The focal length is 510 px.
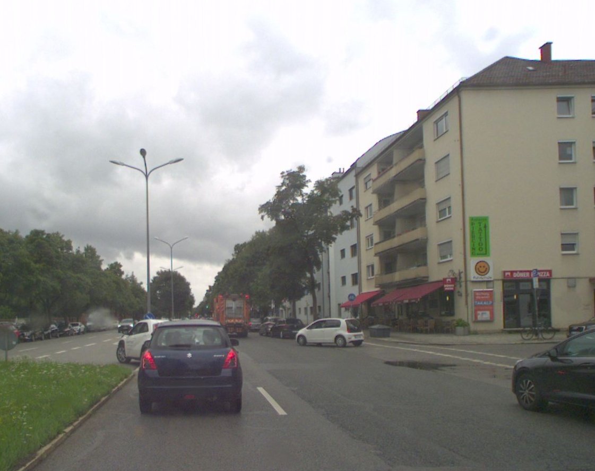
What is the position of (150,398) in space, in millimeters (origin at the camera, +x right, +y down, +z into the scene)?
(-2274, 2467, 7437)

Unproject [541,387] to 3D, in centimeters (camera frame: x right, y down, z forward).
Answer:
(374, 242, 880)

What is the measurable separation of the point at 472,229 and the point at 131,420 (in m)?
29.7

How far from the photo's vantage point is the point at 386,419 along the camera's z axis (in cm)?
770

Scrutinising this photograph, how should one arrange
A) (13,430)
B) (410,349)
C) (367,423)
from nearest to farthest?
(13,430) → (367,423) → (410,349)

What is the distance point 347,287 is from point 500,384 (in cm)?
4410

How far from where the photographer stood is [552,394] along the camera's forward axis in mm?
8448

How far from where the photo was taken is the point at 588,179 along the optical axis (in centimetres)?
3584

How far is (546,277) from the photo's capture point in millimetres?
34349

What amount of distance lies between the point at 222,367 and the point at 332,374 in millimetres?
6710

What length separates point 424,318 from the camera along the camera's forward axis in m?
37.9

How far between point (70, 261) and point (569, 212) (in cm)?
4714

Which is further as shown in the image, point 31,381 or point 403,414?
point 31,381

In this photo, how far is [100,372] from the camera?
10.4 m

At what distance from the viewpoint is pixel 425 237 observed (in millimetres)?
42180

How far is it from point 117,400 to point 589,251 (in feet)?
109

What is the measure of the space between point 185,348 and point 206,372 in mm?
507

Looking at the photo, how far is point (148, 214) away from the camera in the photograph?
93.9ft

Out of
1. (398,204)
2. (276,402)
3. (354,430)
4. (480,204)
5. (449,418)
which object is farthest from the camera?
(398,204)

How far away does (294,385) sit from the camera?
36.9ft

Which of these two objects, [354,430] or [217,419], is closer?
[354,430]

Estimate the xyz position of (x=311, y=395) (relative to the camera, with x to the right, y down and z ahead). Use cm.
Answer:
(22, 304, 980)

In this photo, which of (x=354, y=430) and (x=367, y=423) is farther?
(x=367, y=423)
